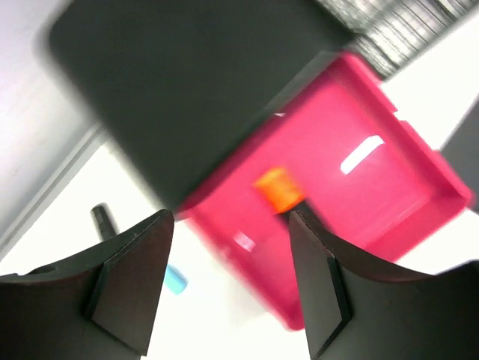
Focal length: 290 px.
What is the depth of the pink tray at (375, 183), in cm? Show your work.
True span ≈ 16.6 cm
Edge pixels: (238, 271), (409, 126)
Apparent span = √((409 − 238)² + (271 − 126)²) = 224 px
Distance from the camera = focal length × true span / apparent span = 290 × 16.6 / 224 = 21.5 cm
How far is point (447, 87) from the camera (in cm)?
32.3
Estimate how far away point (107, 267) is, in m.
0.079
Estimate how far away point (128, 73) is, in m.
0.218
